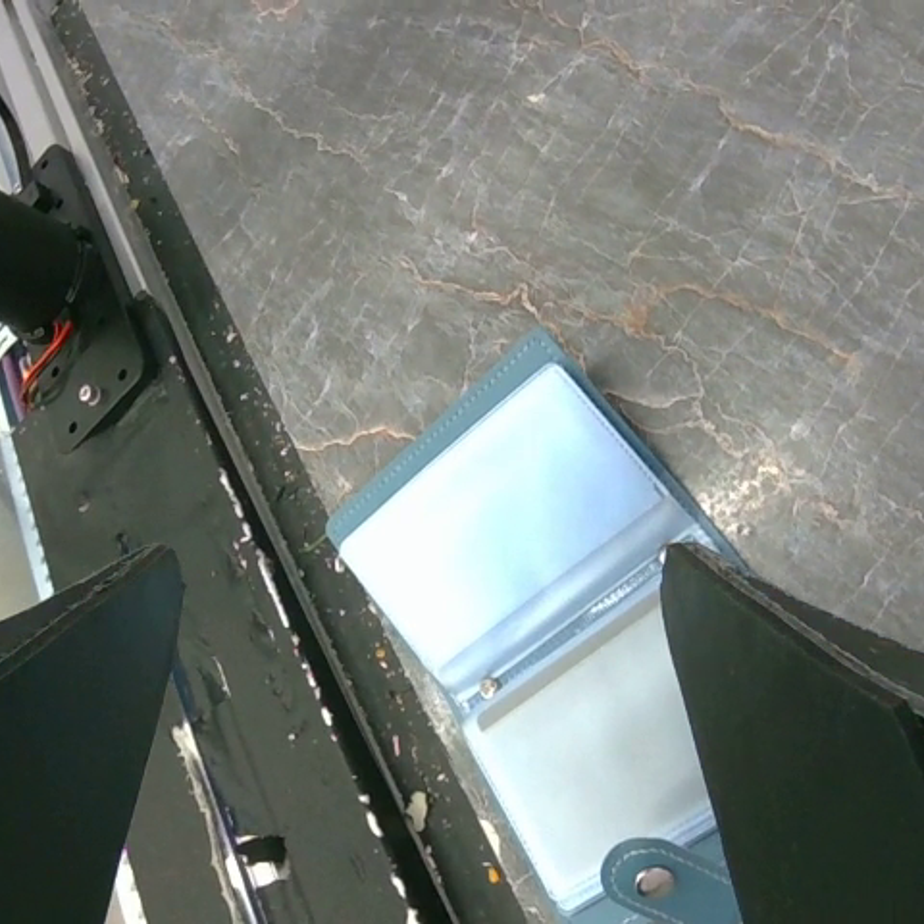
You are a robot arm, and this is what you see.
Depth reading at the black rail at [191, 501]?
14.4in
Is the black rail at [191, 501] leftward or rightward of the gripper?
left
